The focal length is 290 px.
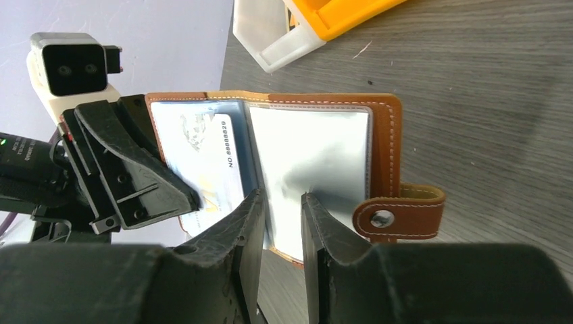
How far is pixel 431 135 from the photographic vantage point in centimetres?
21.5

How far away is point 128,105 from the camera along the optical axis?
9.02 inches

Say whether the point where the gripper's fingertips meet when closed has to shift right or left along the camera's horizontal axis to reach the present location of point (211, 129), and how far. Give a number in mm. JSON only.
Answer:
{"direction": "left", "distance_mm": 37}

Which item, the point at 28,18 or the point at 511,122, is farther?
the point at 28,18

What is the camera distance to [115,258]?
0.109 ft

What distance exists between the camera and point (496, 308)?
30mm

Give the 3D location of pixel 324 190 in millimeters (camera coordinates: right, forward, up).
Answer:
(17, 137, -13)

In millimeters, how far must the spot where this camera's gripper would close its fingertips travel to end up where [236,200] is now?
30

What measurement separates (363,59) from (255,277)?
231 mm

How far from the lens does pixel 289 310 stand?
36.6 centimetres

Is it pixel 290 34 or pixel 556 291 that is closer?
pixel 556 291

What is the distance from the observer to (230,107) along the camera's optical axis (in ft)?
0.481

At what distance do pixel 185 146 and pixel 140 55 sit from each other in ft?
1.814

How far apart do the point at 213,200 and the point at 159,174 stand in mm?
45

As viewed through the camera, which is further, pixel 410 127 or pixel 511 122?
pixel 410 127

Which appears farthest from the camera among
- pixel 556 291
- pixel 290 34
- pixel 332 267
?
pixel 290 34

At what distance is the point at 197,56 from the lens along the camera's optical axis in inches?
26.24

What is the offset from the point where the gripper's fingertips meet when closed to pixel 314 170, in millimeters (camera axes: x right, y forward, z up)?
(15, -12, 13)

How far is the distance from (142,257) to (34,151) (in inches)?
11.79

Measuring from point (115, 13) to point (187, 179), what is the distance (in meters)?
0.564

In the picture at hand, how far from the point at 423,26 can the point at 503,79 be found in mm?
77

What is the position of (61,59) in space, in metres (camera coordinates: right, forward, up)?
(-0.167, 0.213, 0.077)

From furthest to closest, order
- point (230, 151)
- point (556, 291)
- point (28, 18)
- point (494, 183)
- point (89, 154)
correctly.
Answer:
point (28, 18), point (89, 154), point (494, 183), point (230, 151), point (556, 291)

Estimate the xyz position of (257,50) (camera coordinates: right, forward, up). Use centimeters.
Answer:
(-3.8, 36.7, 14.1)

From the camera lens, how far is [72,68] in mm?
221

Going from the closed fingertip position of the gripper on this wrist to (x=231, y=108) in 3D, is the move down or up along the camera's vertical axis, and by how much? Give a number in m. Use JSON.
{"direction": "up", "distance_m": 0.044}

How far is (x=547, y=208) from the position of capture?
15.5 centimetres
